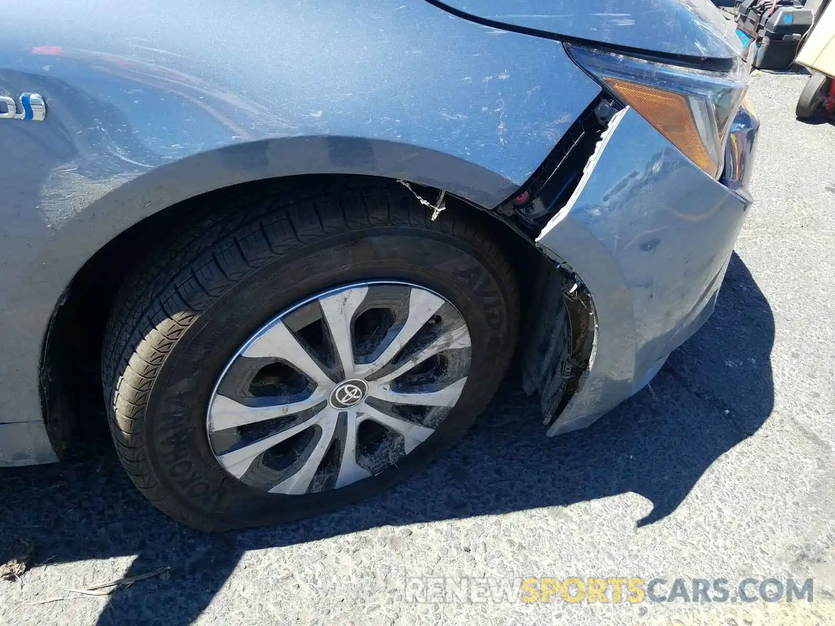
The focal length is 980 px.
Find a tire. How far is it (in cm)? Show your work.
Position in the image: (249, 294)
Endpoints: (112, 424), (486, 233)
Size in pixels = √((486 - 112)² + (424 - 233)²) = 420 px
True size ≈ 61.4 cm
Distance from the camera = focal length · true size / size in pixels = 980 · 61.4 / 420 = 143.3 cm
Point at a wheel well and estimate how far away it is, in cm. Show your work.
Position in the image: (120, 258)
Endpoints: (45, 341), (513, 220)
Size in pixels = √((513 - 45)² + (341 - 220)²) = 483 px
True size ≈ 75.1 cm
Distance from the camera = focal length · true size / size in pixels = 980 · 75.1 / 483 = 152.4 cm
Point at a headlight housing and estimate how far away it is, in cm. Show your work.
Position in the image: (674, 99)
Endpoints: (565, 46), (729, 128)
Size in pixels = √((729 - 565)² + (128 - 46)²) = 183 px
True size ≈ 27.1 cm
Distance from the camera = focal length · true size / size in pixels = 980 · 27.1 / 183 = 145.1 cm
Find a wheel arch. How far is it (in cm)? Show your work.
Position in the image: (186, 204)
Endpoints: (52, 313), (457, 158)
Size in pixels = √((457 - 52)² + (313 - 158)²) = 434 px
True size ≈ 62.5 cm
Distance from the camera = focal length · true size / size in pixels = 980 · 62.5 / 434 = 141.1 cm
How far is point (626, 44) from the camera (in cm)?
141.4
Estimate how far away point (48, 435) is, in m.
1.473
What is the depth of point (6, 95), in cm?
118.6
